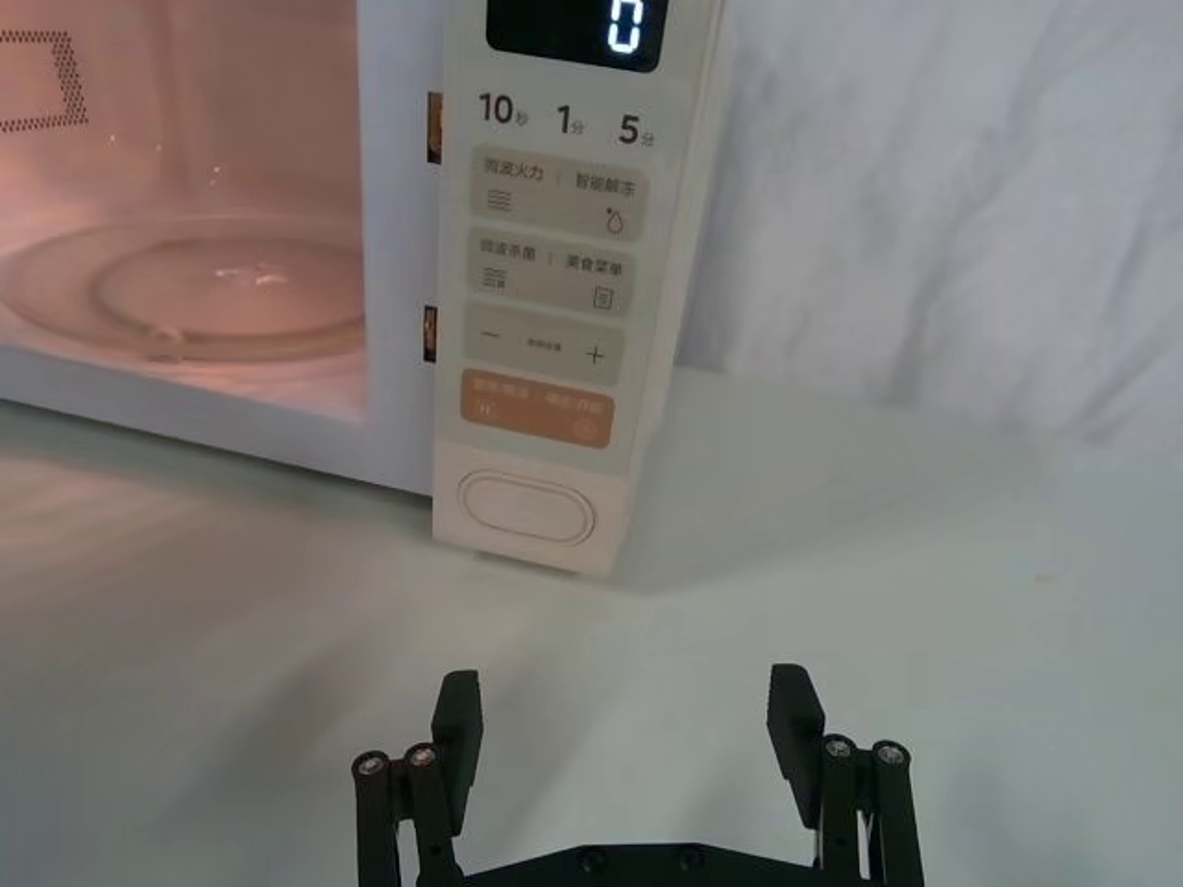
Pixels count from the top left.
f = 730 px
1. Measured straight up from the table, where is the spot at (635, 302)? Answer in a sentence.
Its height is 5.3 in.
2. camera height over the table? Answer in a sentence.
It's 8.8 in up.
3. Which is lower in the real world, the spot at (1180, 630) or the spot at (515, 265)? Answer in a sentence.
The spot at (1180, 630) is lower.
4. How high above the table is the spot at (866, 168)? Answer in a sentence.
It's 5.7 in up.
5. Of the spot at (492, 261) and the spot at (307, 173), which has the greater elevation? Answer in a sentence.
It's the spot at (492, 261).
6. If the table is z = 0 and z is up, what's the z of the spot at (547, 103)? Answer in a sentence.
It's 7.6 in up.
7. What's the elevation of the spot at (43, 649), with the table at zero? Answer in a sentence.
It's 0.0 in up.
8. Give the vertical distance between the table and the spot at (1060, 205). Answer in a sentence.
It's 5.6 in up.
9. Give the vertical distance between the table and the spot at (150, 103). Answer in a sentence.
It's 4.5 in up.
